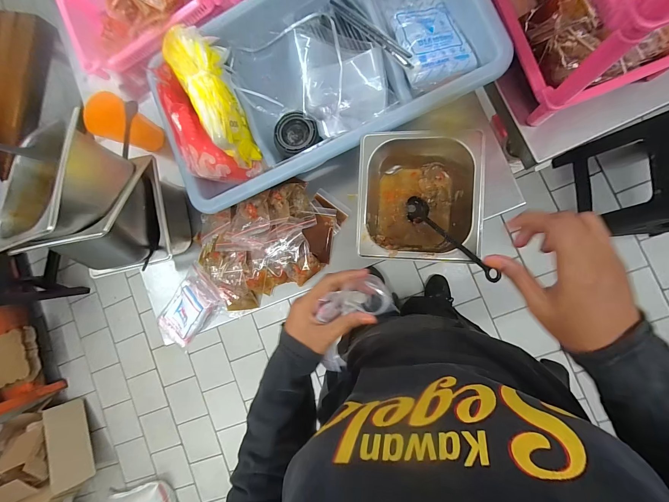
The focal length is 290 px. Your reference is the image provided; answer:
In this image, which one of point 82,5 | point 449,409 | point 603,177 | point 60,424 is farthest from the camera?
point 60,424

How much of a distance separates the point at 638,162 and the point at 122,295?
2.37m

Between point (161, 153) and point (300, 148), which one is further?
point (161, 153)

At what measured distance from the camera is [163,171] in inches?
23.22

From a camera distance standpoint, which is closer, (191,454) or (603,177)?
(603,177)

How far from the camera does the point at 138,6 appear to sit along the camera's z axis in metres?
0.54

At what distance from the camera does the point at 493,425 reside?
206mm

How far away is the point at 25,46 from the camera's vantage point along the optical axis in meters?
1.11

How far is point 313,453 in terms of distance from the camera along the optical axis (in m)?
0.23

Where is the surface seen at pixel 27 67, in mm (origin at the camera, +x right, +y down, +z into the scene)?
(-1189, -709, 1129)

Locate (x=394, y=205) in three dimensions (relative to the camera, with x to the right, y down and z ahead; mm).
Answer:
(102, -76, 491)

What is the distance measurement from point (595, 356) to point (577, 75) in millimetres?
311

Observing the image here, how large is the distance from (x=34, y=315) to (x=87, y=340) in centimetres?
30.1

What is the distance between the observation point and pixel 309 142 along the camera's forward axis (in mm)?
457

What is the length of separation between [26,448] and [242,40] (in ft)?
6.11

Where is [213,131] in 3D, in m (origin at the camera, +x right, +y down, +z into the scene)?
(-0.165, -0.163, 0.398)

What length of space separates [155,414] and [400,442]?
5.705 ft

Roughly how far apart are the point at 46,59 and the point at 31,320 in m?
1.26

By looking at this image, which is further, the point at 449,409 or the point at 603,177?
the point at 603,177

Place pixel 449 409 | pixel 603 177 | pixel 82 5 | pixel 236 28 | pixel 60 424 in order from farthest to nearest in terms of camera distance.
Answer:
pixel 60 424 → pixel 603 177 → pixel 82 5 → pixel 236 28 → pixel 449 409

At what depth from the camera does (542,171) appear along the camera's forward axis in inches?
46.33

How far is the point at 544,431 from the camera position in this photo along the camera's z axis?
0.641ft

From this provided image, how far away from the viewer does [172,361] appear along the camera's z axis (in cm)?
148.7
